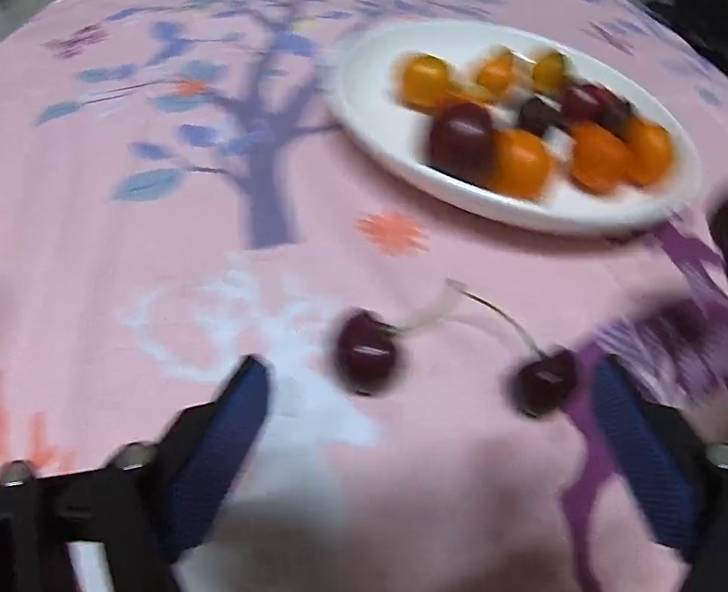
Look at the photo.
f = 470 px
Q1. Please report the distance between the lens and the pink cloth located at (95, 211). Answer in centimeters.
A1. That's 22 cm.

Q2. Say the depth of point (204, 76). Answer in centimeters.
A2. 31 cm, roughly.

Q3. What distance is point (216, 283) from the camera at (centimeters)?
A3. Somewhere near 20 cm.

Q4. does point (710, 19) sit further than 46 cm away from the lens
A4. Yes.

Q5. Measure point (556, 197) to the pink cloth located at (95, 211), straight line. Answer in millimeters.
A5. Best guess: 255 mm.

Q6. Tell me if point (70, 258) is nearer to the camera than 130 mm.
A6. No.

